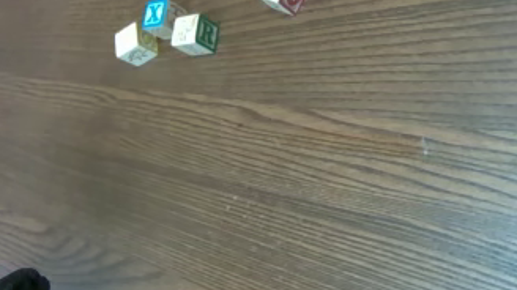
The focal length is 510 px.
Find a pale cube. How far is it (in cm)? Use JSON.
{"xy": [134, 41], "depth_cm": 51.5}
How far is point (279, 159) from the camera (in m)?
0.423
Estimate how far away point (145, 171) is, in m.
0.498
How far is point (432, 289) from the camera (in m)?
0.333
